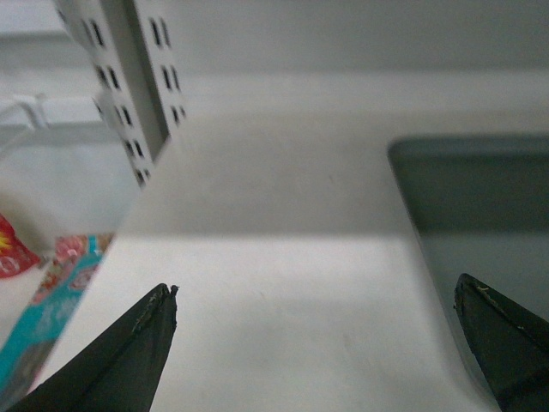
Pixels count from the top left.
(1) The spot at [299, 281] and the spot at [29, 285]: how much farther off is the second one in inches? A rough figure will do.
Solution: about 12 in
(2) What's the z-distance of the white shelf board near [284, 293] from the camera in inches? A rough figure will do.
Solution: about 9 in
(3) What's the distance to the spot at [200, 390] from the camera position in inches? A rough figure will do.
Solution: about 7 in
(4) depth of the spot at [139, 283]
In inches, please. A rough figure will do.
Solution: about 10 in
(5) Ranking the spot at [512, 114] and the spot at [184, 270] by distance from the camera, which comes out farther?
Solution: the spot at [512, 114]
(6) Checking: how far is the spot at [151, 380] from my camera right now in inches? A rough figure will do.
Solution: about 3 in
